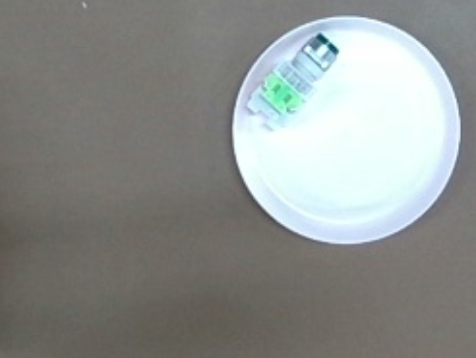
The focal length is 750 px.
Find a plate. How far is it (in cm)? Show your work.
Pixel: (357, 167)
Opposite edges: (233, 129), (459, 129)
Apparent size = 459 - 233 = 226 px
Physical size ≈ 18.4 cm
Depth = focal length * physical size / apparent size = 750 * 18.4 / 226 = 61.1 cm
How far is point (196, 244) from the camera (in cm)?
63.7
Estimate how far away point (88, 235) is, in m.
0.638
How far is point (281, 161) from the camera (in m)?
0.622
